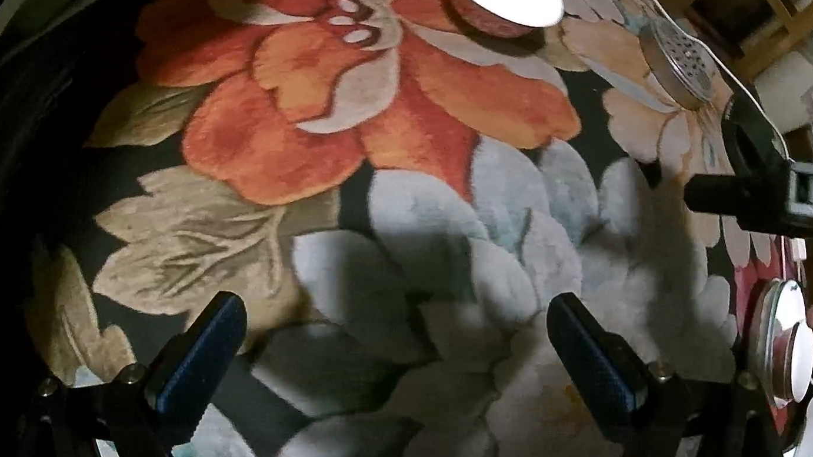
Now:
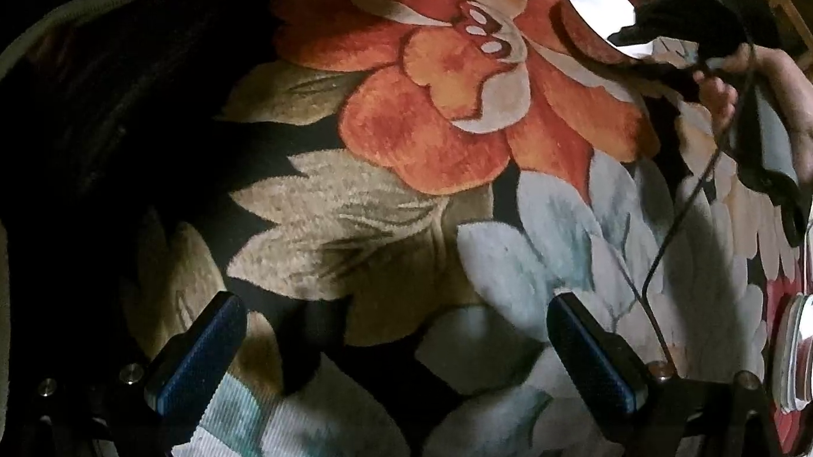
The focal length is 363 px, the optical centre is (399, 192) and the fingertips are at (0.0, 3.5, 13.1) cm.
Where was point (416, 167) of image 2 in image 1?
[252, 177]
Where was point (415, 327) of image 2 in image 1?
[251, 344]
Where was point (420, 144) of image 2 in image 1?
[259, 152]
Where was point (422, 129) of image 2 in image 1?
[262, 136]
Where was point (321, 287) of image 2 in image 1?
[163, 302]
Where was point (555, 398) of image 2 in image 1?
[426, 425]
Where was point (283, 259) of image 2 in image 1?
[133, 275]
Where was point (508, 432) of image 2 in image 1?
[372, 456]
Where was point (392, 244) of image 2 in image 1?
[227, 258]
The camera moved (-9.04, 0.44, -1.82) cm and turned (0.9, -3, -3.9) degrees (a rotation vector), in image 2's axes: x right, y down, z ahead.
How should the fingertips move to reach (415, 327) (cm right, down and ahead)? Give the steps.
Match in image 1: (251, 344)
Lens distortion: too large to triangulate
Depth by eye ≈ 20.5 cm
Right of the camera ≈ 0.9 cm
Down from the camera ≈ 8.0 cm
Offset = (right, down, depth) − fingertips = (0.9, 8.0, 20.5) − (0.0, 3.5, 13.1) = (0.9, 4.5, 7.4) cm
Between the fingers? no
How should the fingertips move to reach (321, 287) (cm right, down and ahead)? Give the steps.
Match in image 1: (163, 302)
Lens distortion: too large to triangulate
Depth by eye ≈ 20.0 cm
Right of the camera ≈ -4.5 cm
Down from the camera ≈ 5.5 cm
Offset = (right, down, depth) − fingertips = (-4.5, 5.5, 20.0) − (0.0, 3.5, 13.1) = (-4.5, 2.0, 6.9) cm
Between the fingers? no
